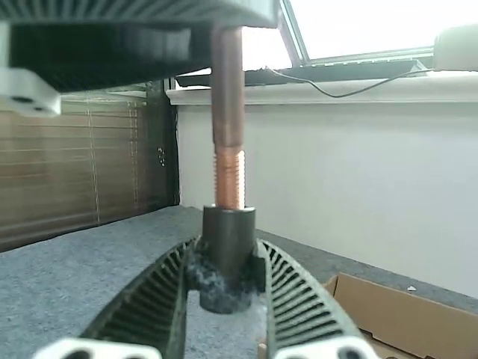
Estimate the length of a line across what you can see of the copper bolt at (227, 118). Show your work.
True span ≈ 1.0 cm
Edges: (212, 119), (243, 118)
Span in pixels = √((243 − 212)² + (119 − 118)²) = 31 px
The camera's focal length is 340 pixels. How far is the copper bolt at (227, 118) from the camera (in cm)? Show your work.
Distance = focal length × true span / span in pixels = 340 × 1.0 / 31 = 11.0 cm
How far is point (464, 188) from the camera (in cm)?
41.3
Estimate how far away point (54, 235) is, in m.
0.650
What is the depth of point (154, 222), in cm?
71.7
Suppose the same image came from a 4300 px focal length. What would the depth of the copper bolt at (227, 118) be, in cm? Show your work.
Distance = focal length × true span / span in pixels = 4300 × 1.0 / 31 = 138.7 cm
